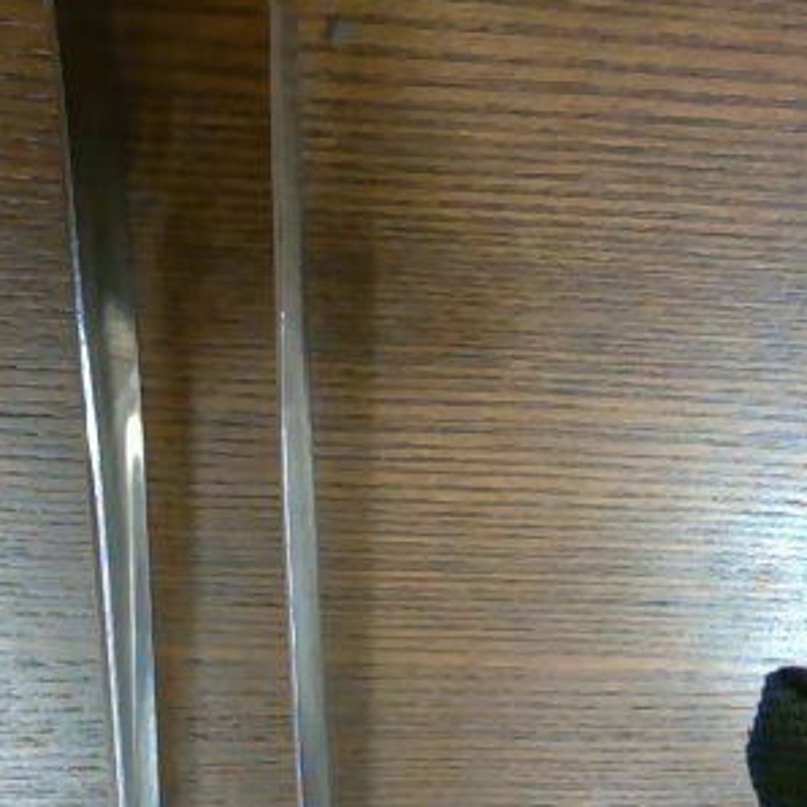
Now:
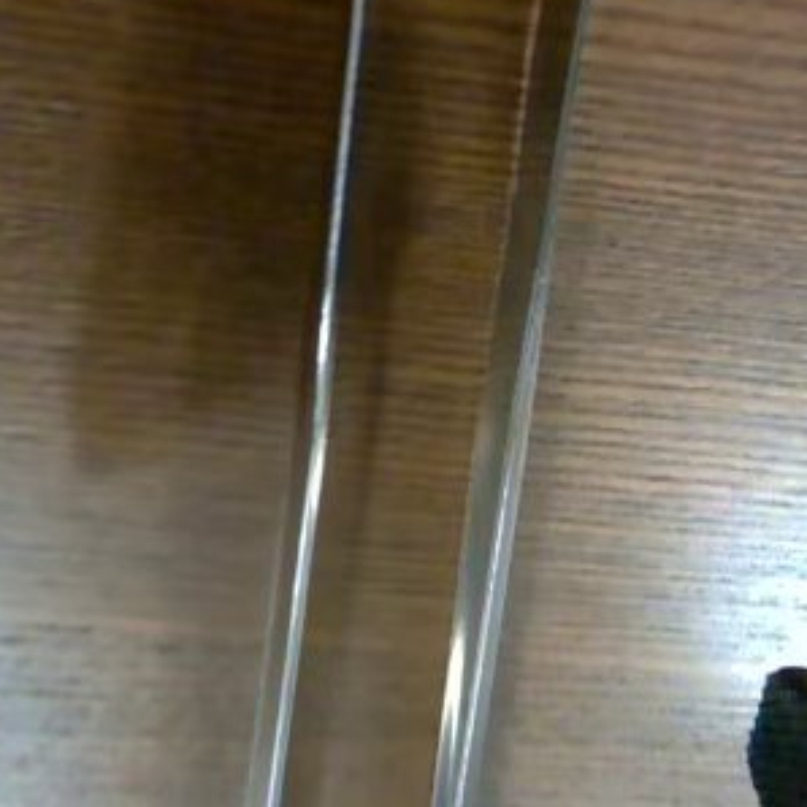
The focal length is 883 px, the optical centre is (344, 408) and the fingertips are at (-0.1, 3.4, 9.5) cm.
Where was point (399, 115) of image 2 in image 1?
[162, 161]
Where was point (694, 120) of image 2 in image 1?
[460, 148]
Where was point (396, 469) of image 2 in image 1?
[221, 492]
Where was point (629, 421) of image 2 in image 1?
[445, 436]
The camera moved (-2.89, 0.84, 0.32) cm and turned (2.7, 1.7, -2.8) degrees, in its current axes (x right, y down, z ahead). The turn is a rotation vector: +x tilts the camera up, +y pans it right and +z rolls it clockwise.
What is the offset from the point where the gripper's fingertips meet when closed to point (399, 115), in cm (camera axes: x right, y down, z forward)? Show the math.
In image 1: (162, 161)
Lens distortion: small
Without the rotation = (162, 161) rotated by (-2.7, -1.7, 2.8) degrees = (148, 195)
Parallax in x = 148 - 399 = -251 px
Pixels from centre = 148 - 344 = -196 px
Depth = (focal length · move right - pixels from centre · move ahead) / parallax = (883 · (-2.89) - (-196) · 0.32) / (-251) = (-2551.87 - (-62.72)) / (-251) = -2489.15 / (-251) = 9.9 cm
Right of the camera = (x - centre x) · depth / focal length = (399 - 344) · 9.9 / 883 = 0.6 cm
Down from the camera = (y - centre y) · depth / focal length = (115 - 408) · 9.9 / 883 = -3.3 cm
Offset = (right, down, depth) - fingertips = (0.6, -3.3, 9.9) - (-0.1, 3.4, 9.5) = (0.7, -6.7, 0.4) cm
Between the fingers? no
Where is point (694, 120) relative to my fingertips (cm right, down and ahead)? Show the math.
In image 1: (460, 148)
Lens distortion: small
Without the rotation = (460, 148) rotated by (-2.7, -1.7, 2.8) degrees = (444, 199)
Parallax in x = 444 - 694 = -250 px
Pixels from centre = 444 - 344 = 100 px
Depth = (focal length · move right - pixels from centre · move ahead) / parallax = (883 · (-2.89) - 100 · 0.32) / (-250) = (-2551.87 - 32) / (-250) = -2583.87 / (-250) = 10.3 cm
Right of the camera = (x - centre x) · depth / focal length = (694 - 344) · 10.3 / 883 = 4.1 cm
Down from the camera = (y - centre y) · depth / focal length = (120 - 408) · 10.3 / 883 = -3.4 cm
Offset = (right, down, depth) - fingertips = (4.1, -3.4, 10.3) - (-0.1, 3.4, 9.5) = (4.2, -6.8, 0.8) cm
Between the fingers? no
